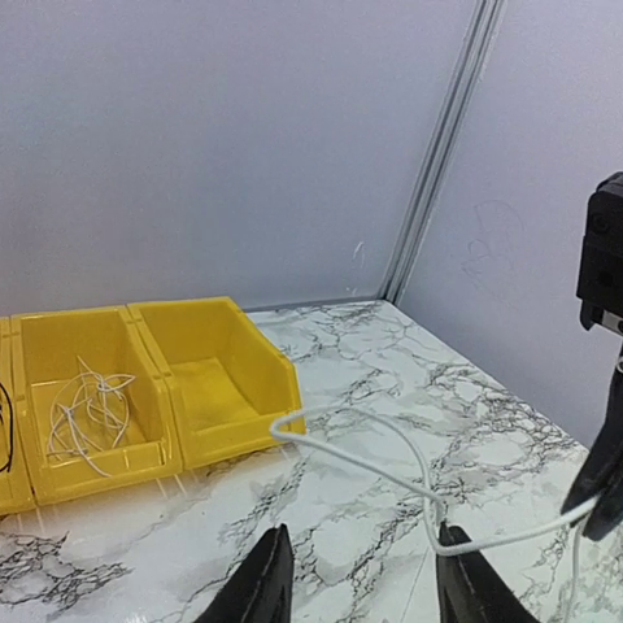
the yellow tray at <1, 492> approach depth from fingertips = 3.3in
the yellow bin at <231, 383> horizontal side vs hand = left
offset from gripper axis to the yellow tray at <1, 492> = left 9.7in / down 4.3in
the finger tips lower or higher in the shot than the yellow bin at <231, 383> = lower
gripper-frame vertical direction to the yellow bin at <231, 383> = down
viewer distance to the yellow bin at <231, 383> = 18.3in
